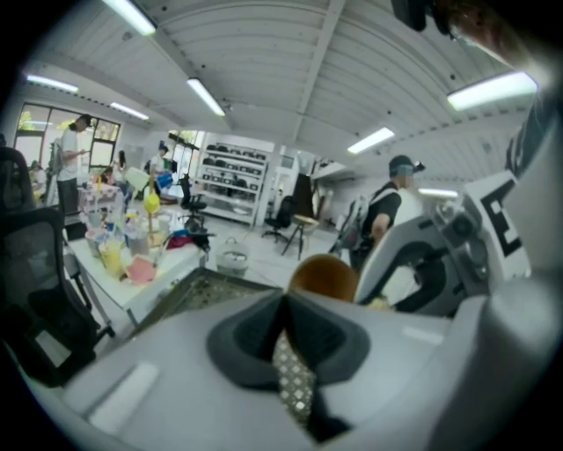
the surface at (x=312, y=122) range from camera (meters) = 2.43
estimated depth of the surface at (x=229, y=158) (meters) = 3.35
nearest to cam (the surface at (x=196, y=154)|the round bowl at (x=323, y=275)) = round bowl at (x=323, y=275)
foreground pick, the surface at (x=361, y=144) vs the surface at (x=164, y=185) = surface at (x=164, y=185)
